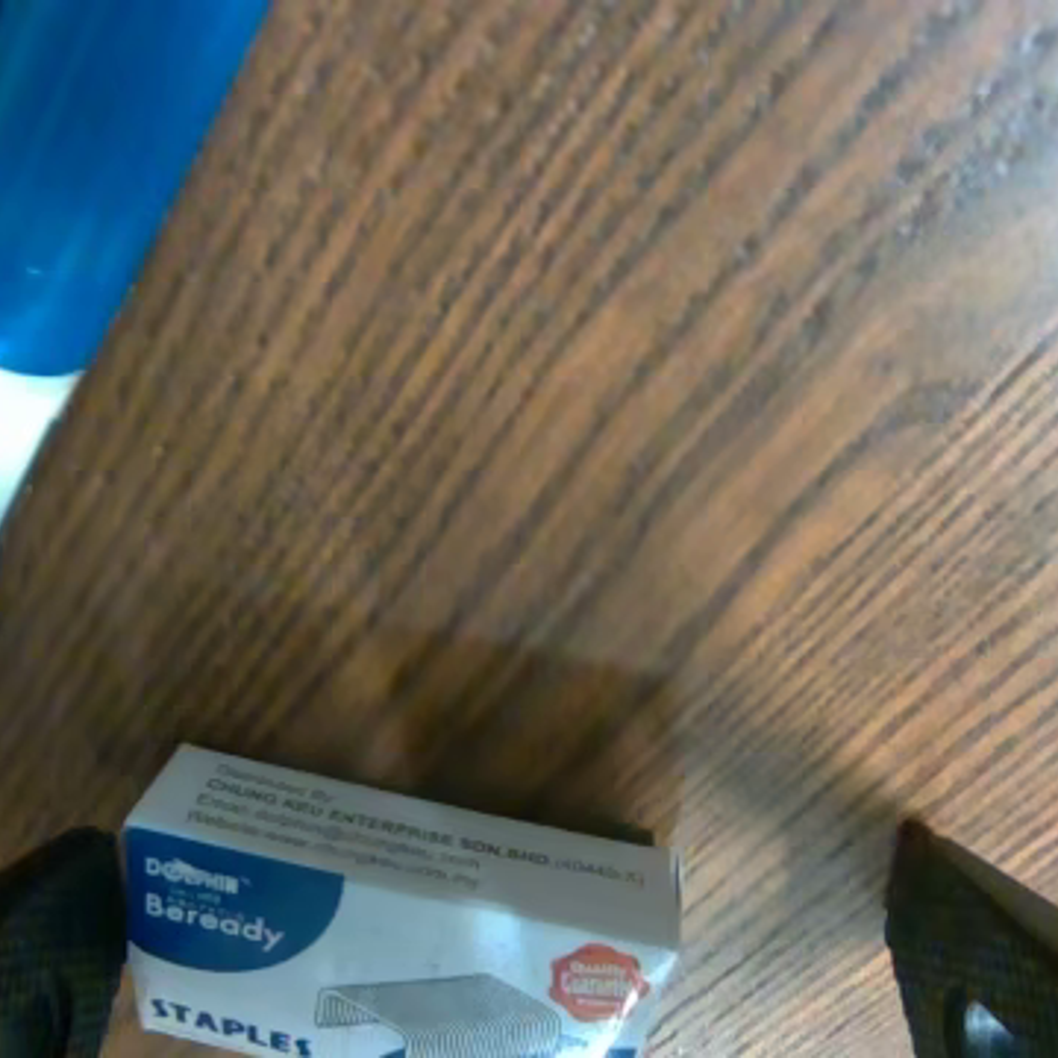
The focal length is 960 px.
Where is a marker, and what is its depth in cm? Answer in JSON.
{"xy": [98, 83], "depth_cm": 6.2}
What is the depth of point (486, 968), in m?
0.09
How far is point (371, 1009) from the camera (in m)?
0.09
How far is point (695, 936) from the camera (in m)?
0.10
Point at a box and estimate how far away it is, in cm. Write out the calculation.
Position in the image: (374, 924)
Edges: (130, 881), (658, 996)
Size in the image = √((658 - 130)² + (996 - 881)²) = 540 px
Actual size ≈ 5.0 cm
Depth = focal length × actual size / size in the image = 960 × 5.0 / 540 = 8.9 cm
